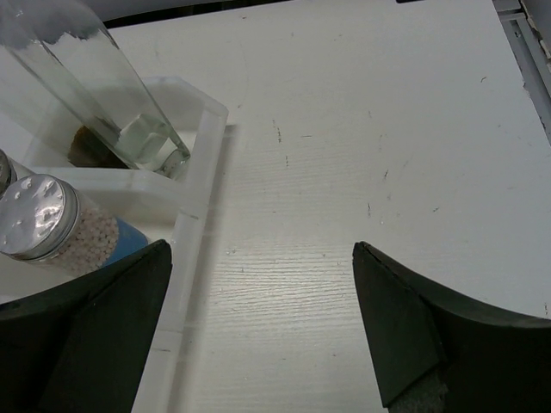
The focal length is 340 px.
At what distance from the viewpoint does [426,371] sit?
3.03 inches

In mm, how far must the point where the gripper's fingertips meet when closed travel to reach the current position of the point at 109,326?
70

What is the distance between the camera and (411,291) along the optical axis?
3.52 inches

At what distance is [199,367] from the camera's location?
309 mm

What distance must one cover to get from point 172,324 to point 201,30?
1.334 ft

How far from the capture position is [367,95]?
1.300 feet

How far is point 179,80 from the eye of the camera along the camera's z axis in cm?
35.0

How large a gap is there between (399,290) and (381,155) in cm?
29.3

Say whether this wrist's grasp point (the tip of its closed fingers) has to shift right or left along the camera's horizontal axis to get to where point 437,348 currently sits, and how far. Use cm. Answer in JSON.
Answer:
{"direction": "right", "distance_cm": 4.1}

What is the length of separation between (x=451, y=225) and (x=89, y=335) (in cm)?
32.3

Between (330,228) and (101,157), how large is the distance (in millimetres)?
251

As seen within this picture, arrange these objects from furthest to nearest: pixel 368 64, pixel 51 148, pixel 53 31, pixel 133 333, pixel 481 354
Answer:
pixel 368 64 → pixel 51 148 → pixel 53 31 → pixel 133 333 → pixel 481 354

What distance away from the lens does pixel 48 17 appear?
0.707ft

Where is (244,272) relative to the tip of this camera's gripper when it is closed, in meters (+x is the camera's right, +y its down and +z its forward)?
(-0.025, 0.044, 0.188)

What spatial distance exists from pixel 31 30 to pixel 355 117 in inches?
11.91

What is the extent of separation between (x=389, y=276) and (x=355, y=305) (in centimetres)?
22.1

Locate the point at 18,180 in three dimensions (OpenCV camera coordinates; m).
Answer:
(-0.174, -0.021, 0.225)

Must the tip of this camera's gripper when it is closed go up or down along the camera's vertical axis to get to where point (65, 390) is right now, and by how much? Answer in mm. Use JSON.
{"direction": "down", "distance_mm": 24}

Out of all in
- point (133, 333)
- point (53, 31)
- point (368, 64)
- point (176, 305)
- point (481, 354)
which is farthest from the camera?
point (368, 64)

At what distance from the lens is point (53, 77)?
24.3 centimetres

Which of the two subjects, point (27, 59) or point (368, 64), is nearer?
point (27, 59)

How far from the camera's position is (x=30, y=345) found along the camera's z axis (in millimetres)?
65

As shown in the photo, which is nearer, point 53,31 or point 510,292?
point 53,31

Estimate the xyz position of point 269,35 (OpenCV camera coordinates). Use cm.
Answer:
(-0.8, -24.0, 45.7)

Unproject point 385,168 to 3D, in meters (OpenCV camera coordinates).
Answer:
(0.116, -0.046, 0.357)

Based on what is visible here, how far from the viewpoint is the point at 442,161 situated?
351 millimetres

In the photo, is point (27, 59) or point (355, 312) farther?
point (355, 312)
